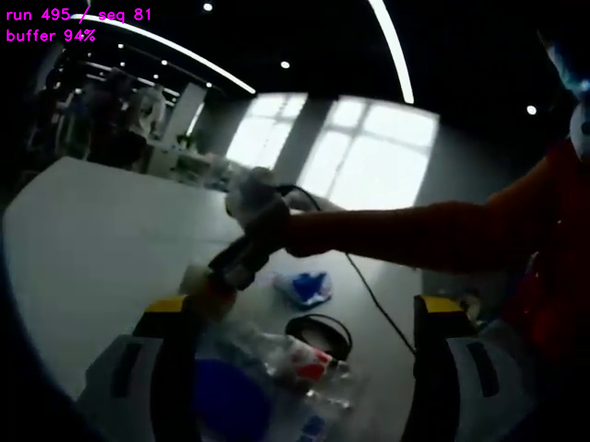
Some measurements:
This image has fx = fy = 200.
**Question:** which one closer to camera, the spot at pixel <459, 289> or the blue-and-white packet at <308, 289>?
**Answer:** blue-and-white packet at <308, 289>

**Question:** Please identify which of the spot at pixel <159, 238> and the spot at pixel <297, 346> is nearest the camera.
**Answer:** spot at pixel <297, 346>

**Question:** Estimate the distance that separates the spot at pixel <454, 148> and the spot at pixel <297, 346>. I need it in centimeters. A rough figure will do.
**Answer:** 271

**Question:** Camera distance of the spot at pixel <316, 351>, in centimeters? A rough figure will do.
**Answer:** 20

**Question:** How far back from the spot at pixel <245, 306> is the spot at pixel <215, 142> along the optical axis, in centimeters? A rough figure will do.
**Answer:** 433

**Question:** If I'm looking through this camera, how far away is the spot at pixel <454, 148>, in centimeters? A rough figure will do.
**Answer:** 181

